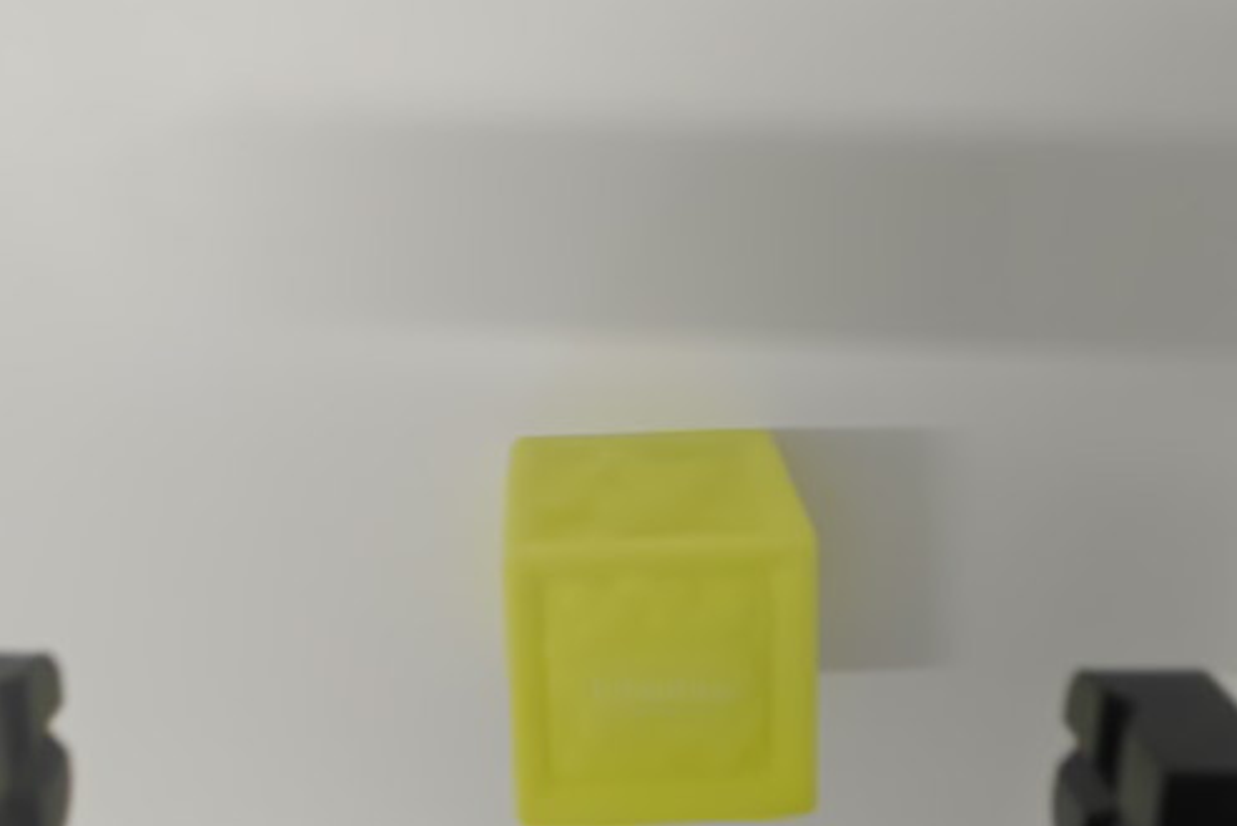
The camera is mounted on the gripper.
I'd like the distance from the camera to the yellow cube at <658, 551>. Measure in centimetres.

21.5

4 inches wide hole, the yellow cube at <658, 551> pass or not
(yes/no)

yes

